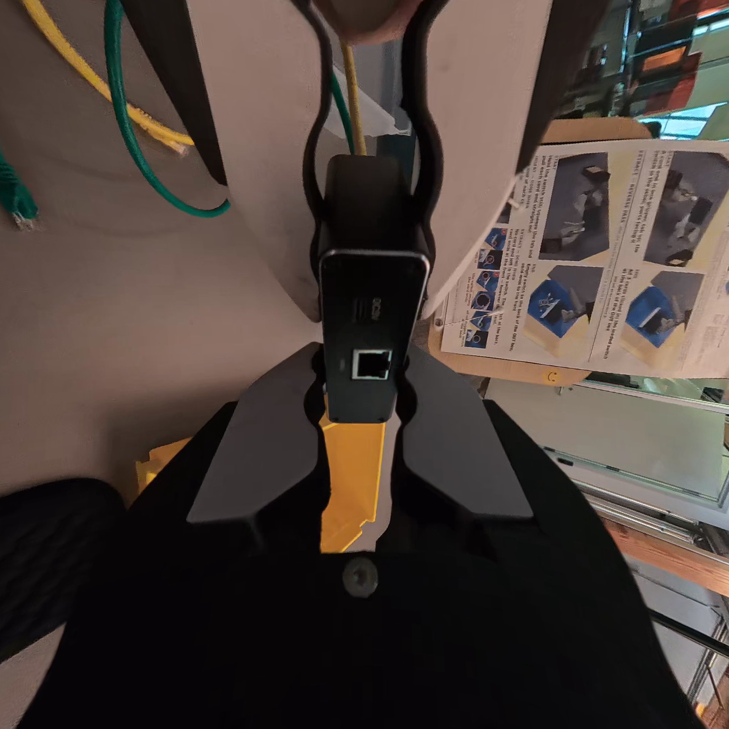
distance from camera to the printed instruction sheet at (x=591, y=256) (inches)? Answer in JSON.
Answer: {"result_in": 15.8}
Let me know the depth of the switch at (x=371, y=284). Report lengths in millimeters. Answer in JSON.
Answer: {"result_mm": 78}
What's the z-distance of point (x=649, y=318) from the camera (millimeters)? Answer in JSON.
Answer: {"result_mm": 403}
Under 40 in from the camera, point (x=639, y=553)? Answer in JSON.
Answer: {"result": false}
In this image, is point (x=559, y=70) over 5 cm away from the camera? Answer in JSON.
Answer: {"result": true}
